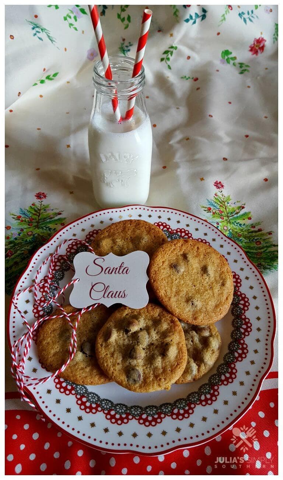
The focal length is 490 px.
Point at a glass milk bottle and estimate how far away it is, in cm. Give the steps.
Location: (120, 138)
Opposite edges: (117, 56), (121, 206)
Size in pixels = sqrt((121 - 117)^2 + (206 - 56)^2) = 150 px
Real size: about 13.8 cm
Depth = focal length * real size / size in pixels = 490 * 13.8 / 150 = 45.1 cm
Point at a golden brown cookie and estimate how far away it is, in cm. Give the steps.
Location: (142, 348)
Opposite edges: (98, 333), (185, 363)
Size in pixels = sqrt((185 - 98)^2 + (363 - 333)^2) = 92 px
Real size: about 7.1 cm
Depth = focal length * real size / size in pixels = 490 * 7.1 / 92 = 37.8 cm
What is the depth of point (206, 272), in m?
0.42
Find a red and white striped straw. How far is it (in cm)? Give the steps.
Location: (103, 54)
Opposite edges: (92, 4), (119, 121)
Size in pixels = sqrt((119 - 92)^2 + (121 - 4)^2) = 120 px
Real size: about 9.7 cm
Depth = focal length * real size / size in pixels = 490 * 9.7 / 120 = 39.6 cm
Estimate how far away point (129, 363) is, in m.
0.37
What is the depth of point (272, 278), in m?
0.47
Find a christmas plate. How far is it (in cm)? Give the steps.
Location: (182, 401)
Opposite edges: (30, 397), (272, 313)
Size in pixels = sqrt((272 - 30)^2 + (397 - 313)^2) = 256 px
Real size: about 20.0 cm
Depth = focal length * real size / size in pixels = 490 * 20.0 / 256 = 38.3 cm
